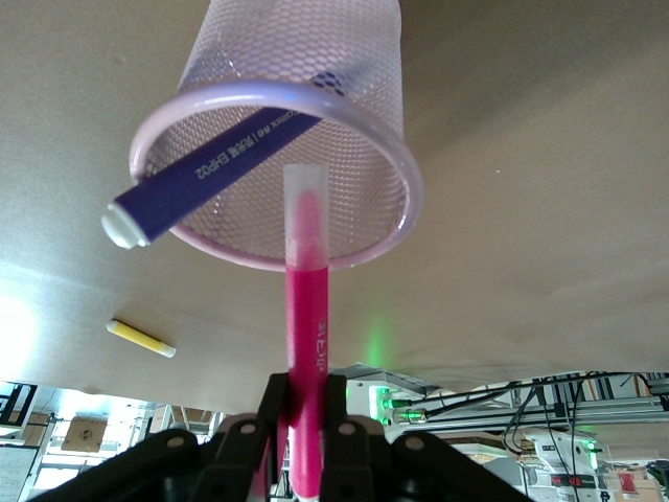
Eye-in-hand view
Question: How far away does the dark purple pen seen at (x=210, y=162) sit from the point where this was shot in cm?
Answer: 12.0 centimetres.

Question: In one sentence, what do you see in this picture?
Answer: My black gripper is holding a pink marker in front of a light purple mesh cup that has a dark purple marker in it.

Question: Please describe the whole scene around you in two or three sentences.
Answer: The view appears upside down, with a beige surface filling most of it and a light purple mesh holder on it with a dark purple marker sticking out. My black gripper has hold of a pink marker, and a small yellow item lies off to one side. In the background there are cables, equipment with green lights and a cardboard box.

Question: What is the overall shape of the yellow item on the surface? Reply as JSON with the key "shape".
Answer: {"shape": "cylinder"}

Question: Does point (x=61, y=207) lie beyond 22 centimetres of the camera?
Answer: Yep.

